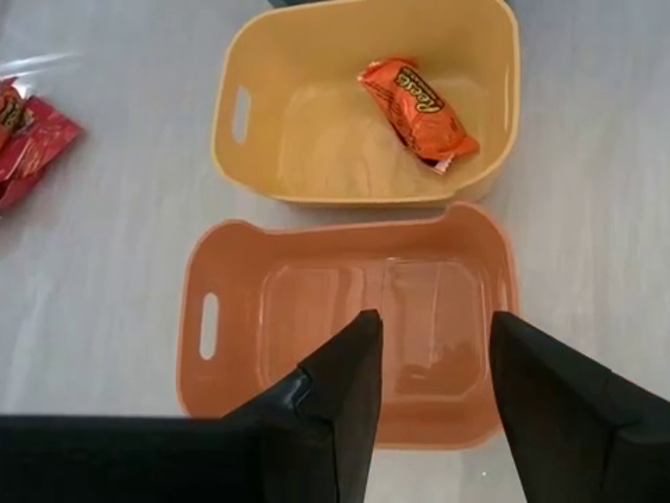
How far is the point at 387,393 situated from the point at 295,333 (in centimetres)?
6.3

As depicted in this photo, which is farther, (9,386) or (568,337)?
(9,386)

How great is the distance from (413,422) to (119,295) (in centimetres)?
21.4

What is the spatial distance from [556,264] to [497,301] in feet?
0.138

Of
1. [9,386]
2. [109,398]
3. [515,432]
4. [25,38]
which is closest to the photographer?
[515,432]

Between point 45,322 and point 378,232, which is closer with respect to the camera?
point 378,232

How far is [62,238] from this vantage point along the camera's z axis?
1.126 ft

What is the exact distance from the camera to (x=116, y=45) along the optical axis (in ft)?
1.231

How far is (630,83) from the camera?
24.0 centimetres

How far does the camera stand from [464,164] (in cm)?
25.4

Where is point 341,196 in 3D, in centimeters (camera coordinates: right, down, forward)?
(0.4, -3.3, 27.4)

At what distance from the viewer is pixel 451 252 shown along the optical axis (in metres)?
0.239

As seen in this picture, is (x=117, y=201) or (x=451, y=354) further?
(x=117, y=201)

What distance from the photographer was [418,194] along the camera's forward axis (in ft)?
0.846

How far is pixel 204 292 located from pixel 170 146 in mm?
143

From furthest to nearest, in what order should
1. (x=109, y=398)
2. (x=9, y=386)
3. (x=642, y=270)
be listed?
(x=9, y=386) > (x=109, y=398) > (x=642, y=270)

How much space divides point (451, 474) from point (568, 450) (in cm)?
18.3

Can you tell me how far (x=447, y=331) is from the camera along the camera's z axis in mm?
236

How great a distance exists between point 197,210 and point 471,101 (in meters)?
0.189

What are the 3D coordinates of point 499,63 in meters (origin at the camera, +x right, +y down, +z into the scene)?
(0.085, -0.098, 0.228)

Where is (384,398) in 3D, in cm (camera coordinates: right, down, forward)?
(2.7, 7.8, 23.6)

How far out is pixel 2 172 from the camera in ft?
1.156

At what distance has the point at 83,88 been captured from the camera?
0.374m
